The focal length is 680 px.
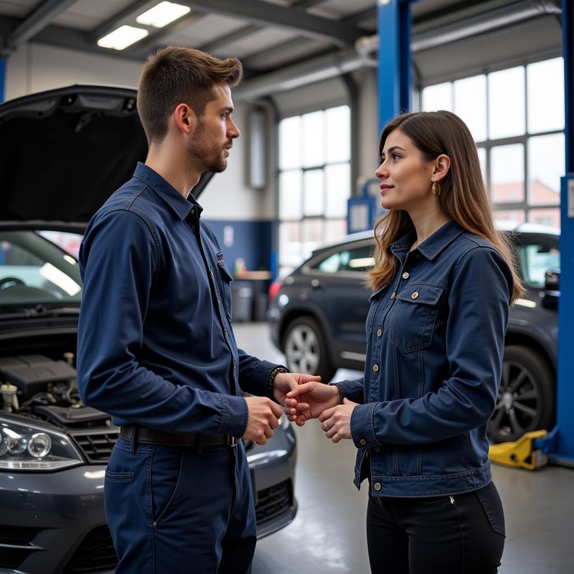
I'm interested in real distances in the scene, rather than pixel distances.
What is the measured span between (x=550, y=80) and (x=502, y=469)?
7638 mm

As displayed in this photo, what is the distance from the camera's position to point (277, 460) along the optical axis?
292 cm

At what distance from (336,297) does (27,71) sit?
9299 millimetres

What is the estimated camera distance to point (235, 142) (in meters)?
15.8

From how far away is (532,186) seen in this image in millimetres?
10664

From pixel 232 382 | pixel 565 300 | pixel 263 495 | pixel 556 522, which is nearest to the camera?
pixel 232 382

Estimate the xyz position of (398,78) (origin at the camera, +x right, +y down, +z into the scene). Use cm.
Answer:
(92, -172, 563)

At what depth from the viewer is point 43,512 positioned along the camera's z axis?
2357 mm

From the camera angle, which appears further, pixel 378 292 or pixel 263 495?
pixel 263 495

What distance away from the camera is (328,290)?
255 inches

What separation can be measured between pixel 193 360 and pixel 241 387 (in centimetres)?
42

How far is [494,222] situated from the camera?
1.71 metres

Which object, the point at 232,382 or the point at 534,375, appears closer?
the point at 232,382

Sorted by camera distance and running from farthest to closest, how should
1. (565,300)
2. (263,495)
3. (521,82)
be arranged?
(521,82) > (565,300) > (263,495)

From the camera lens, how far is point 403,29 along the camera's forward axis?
5.61m

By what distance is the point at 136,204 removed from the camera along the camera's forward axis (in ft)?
4.89

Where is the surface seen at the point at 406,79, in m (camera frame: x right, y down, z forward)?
(0.99, -1.72, 5.65)

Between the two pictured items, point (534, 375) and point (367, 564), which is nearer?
point (367, 564)

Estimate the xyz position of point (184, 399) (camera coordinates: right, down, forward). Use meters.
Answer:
(-0.21, 0.23, 1.43)

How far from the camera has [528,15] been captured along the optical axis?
8.96 m

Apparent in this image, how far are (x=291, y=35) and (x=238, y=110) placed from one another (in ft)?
11.0

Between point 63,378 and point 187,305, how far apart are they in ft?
6.30

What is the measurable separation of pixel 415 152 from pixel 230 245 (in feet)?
45.7
